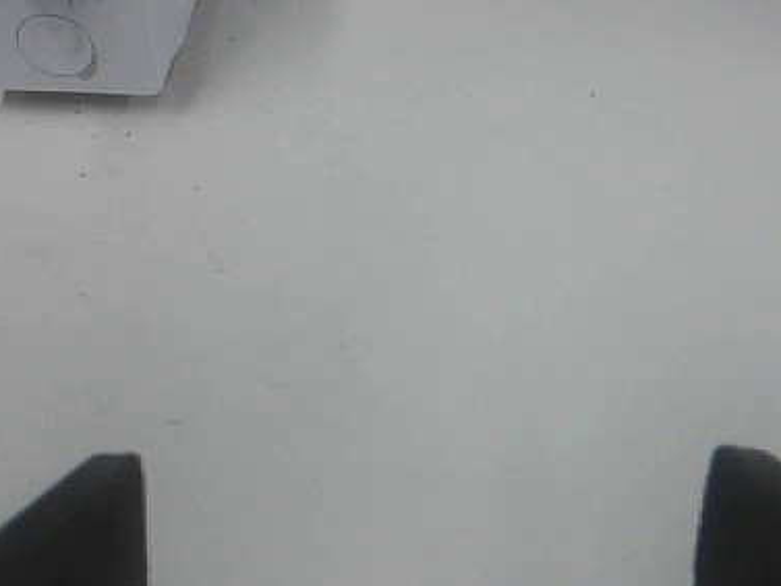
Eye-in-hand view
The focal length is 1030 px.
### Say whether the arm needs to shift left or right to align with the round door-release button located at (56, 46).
Should be left.

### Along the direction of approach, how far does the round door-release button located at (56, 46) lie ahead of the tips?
40.1 centimeters from the fingertips.

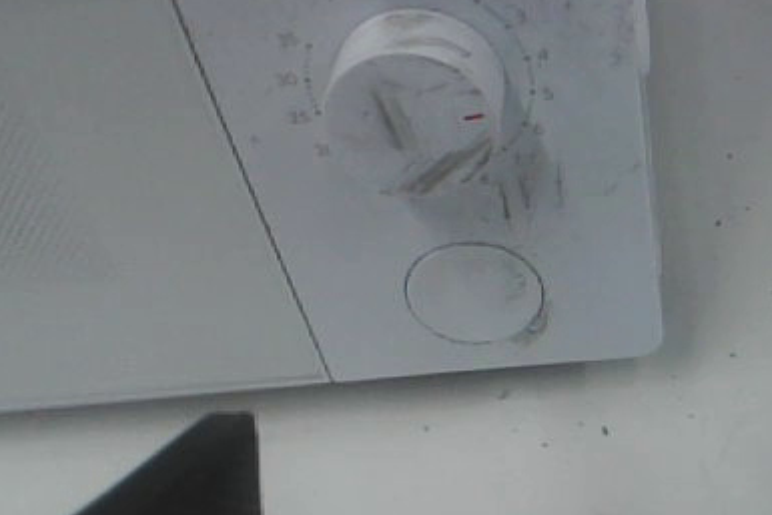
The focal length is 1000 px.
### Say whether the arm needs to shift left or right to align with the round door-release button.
Should be left.

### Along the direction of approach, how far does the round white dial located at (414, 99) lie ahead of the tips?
9.4 centimeters from the fingertips.

